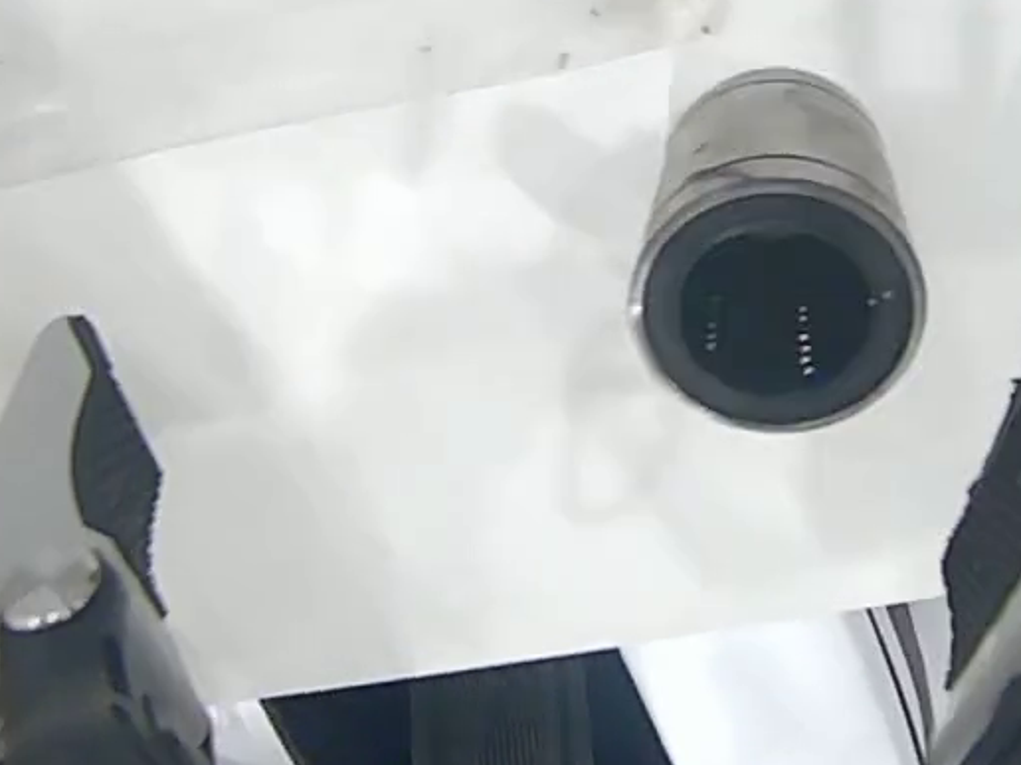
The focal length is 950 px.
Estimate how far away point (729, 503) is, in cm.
27.3
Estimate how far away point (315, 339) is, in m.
0.27
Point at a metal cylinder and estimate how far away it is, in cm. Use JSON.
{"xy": [772, 295], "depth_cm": 17.0}
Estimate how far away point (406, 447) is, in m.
0.29
